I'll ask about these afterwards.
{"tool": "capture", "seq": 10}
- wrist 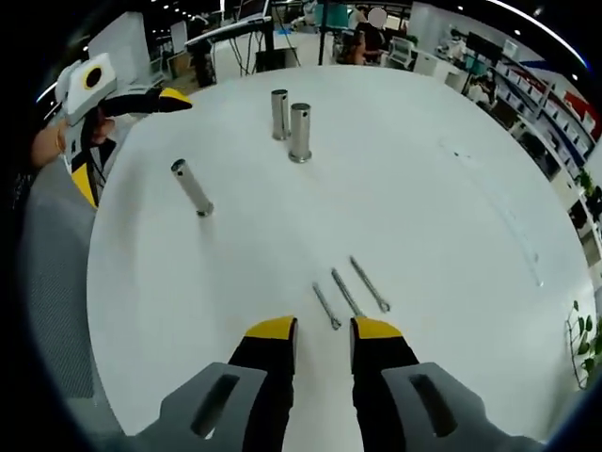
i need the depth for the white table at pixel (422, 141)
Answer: 255 mm.
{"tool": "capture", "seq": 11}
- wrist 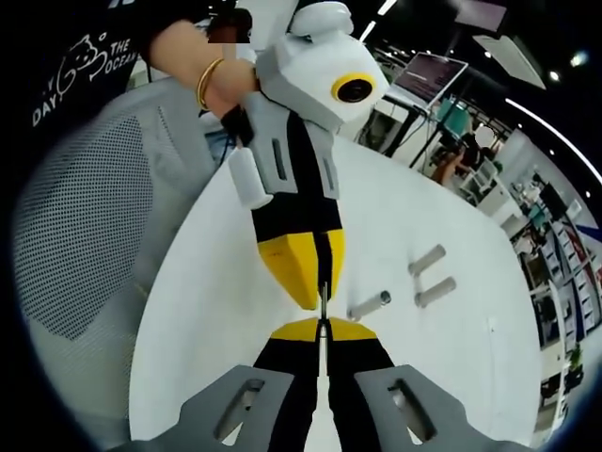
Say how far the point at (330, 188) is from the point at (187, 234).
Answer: 175 mm.
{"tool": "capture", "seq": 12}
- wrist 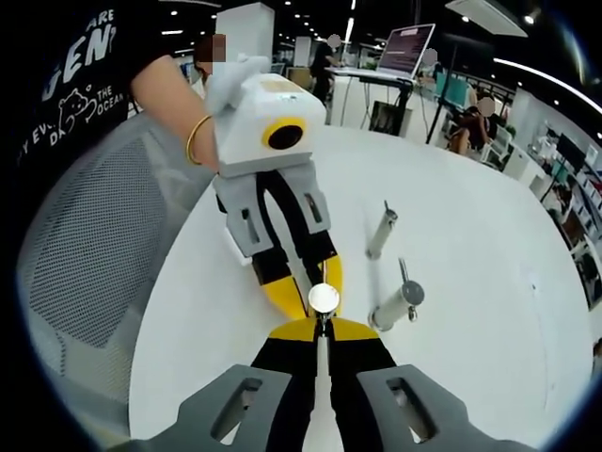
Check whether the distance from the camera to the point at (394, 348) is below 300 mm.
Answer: Yes.
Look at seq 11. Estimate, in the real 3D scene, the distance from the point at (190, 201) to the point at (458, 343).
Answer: 471 mm.
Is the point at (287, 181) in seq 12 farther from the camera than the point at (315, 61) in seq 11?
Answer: Yes.
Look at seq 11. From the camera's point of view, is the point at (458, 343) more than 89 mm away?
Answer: Yes.
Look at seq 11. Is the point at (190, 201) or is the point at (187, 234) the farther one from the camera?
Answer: The point at (190, 201).
